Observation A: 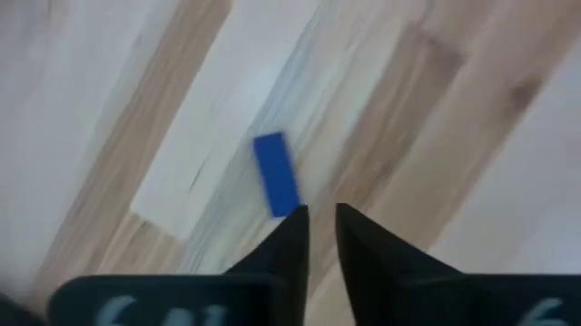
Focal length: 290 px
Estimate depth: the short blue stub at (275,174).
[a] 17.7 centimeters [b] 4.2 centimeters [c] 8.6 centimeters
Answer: [a]
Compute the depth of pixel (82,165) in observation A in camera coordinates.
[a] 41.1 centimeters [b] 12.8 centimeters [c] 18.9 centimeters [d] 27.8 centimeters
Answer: [c]
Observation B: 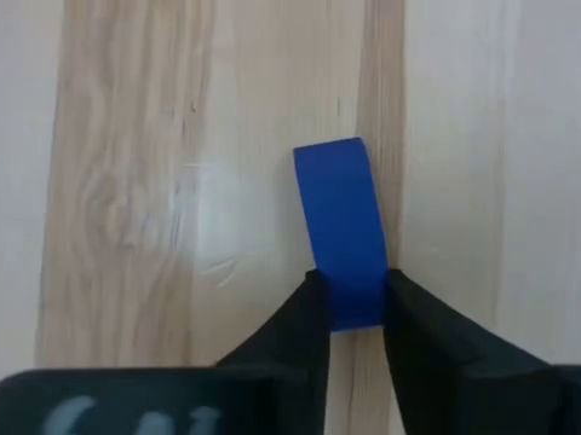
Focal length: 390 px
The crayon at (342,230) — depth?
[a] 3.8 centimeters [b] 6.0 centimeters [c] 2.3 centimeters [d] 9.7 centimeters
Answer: [d]
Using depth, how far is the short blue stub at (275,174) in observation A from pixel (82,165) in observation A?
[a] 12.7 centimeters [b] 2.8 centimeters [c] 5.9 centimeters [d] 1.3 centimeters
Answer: [a]
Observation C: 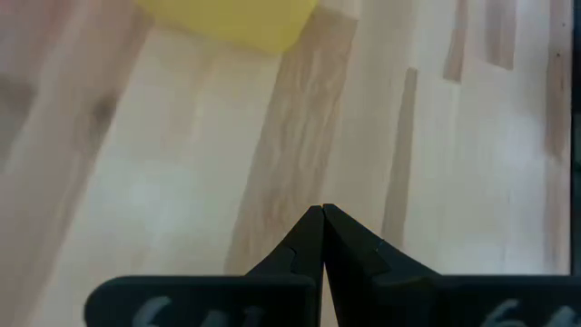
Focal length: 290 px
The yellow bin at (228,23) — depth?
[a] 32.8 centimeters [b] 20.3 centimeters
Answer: [b]
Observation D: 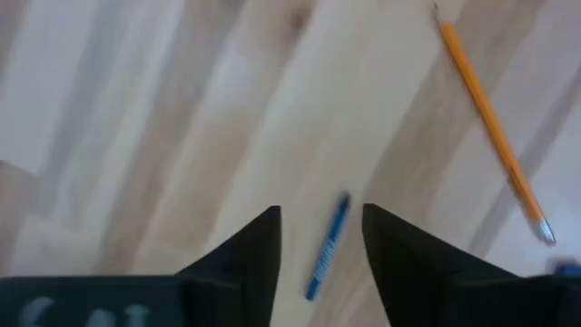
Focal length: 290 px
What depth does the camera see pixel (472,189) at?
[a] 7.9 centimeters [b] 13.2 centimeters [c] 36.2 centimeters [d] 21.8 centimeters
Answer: [d]
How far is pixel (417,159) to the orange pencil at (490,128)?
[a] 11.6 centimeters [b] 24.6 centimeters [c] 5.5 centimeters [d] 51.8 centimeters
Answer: [c]
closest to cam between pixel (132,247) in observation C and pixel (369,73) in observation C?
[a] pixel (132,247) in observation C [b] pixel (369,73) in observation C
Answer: [a]
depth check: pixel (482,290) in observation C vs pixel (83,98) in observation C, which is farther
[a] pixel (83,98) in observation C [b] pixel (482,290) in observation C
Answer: [a]
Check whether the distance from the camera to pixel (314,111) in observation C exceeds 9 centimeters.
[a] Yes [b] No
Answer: [a]
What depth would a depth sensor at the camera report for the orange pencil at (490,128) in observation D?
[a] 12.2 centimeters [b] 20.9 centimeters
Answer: [b]
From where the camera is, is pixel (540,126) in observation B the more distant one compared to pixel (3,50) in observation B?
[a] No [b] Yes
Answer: [a]
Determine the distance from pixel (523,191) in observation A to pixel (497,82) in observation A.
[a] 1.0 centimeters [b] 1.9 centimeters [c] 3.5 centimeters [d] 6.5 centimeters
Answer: [d]
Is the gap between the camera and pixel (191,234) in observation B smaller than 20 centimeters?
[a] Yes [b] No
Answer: [a]
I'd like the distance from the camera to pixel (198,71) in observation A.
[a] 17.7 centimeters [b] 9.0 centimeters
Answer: [a]
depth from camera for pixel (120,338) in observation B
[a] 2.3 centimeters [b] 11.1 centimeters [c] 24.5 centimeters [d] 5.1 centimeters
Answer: [b]
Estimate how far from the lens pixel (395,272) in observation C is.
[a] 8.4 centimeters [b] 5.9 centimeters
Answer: [b]
